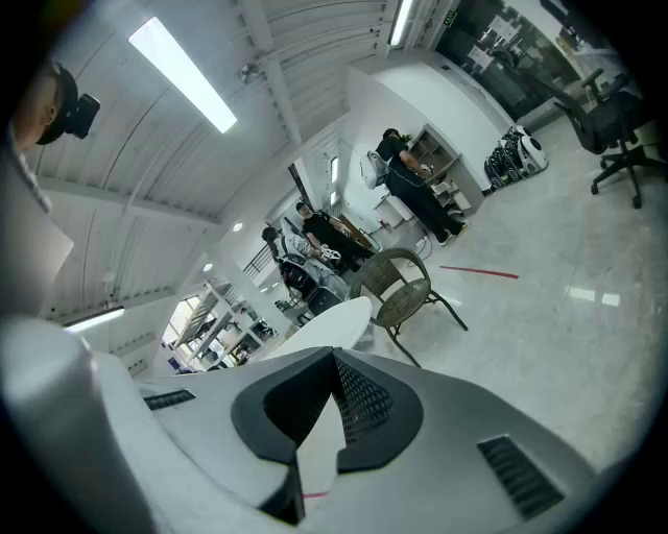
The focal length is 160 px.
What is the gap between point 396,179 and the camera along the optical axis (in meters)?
1.444

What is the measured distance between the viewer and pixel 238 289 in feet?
7.308

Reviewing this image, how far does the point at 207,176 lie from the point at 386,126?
101.33 inches

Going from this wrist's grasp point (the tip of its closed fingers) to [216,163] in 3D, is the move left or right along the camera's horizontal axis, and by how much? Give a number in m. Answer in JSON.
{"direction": "left", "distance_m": 1.413}

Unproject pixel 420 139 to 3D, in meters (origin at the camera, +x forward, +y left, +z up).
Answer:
(1.568, -1.117, 1.677)

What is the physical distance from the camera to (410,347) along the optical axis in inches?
37.13

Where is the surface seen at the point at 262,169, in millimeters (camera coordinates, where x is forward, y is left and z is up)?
(2103, 1119, 1534)

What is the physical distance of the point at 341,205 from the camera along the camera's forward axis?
17.728 feet

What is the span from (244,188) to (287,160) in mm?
801

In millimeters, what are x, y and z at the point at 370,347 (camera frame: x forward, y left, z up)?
(1285, -314, -707)

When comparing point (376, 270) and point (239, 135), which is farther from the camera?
point (239, 135)

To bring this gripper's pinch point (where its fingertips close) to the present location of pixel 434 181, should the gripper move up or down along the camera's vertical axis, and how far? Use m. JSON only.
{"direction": "up", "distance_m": 1.179}

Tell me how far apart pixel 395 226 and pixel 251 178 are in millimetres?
3060

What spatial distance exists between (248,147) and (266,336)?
2.987m

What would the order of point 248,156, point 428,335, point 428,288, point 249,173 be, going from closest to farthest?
point 428,288 → point 428,335 → point 248,156 → point 249,173

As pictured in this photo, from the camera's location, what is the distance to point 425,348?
0.840 m

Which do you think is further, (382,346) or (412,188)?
(412,188)

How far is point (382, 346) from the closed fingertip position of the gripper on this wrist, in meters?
1.285

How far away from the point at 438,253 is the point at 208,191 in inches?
118.06

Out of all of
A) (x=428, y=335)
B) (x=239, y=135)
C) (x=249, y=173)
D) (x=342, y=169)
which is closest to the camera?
(x=428, y=335)

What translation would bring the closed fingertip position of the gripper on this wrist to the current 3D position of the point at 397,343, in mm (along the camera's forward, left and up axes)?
(650, -339, -350)

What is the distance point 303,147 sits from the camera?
6.954 ft

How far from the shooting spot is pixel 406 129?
164.1 centimetres

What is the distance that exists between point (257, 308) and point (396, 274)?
2.077m

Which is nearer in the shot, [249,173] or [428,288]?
[428,288]

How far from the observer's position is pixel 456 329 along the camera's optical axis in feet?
2.506

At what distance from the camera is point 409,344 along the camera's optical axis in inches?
38.23
